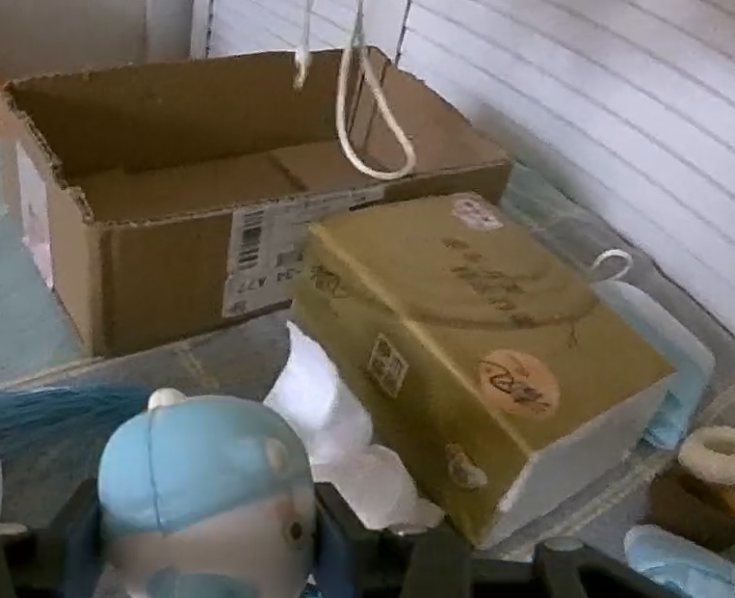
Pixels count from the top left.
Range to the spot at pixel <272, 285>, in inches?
12.2 in
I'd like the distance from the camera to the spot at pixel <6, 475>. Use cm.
22.8 cm
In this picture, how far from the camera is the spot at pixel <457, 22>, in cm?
55.5 cm
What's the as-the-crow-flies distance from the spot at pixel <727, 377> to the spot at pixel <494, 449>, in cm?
22.0 cm
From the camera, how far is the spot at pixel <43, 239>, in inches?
11.5 in
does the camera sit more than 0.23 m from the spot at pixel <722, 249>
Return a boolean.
true
